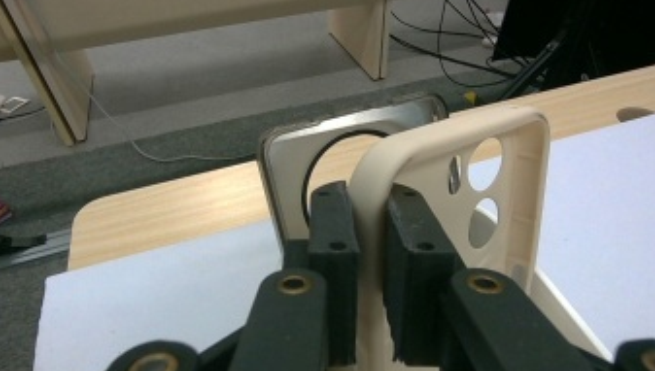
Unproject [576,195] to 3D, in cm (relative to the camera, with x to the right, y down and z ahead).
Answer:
(19.4, 0.8, 32.8)

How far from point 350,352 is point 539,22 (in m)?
1.59

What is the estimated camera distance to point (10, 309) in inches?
41.73

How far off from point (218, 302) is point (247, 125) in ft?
4.59

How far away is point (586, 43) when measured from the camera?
4.307 ft

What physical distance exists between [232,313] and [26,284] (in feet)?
3.75

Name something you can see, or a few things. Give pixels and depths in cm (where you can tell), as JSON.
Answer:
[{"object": "beige phone case", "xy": [459, 160], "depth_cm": 14.1}, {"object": "ring", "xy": [335, 146]}]

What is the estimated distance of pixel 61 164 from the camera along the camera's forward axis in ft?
4.85

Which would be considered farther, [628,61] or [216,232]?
[628,61]

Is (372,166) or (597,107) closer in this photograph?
(372,166)

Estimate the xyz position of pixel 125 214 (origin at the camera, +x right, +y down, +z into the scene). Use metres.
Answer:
(-0.172, 0.025, 0.358)

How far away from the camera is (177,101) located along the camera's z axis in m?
1.75

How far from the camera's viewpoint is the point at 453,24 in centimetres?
216.1

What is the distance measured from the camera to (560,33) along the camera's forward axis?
135.6cm

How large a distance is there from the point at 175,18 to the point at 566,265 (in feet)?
4.76

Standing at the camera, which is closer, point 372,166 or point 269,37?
point 372,166

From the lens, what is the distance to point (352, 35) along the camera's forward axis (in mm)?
1897

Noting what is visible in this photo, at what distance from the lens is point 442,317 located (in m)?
0.07
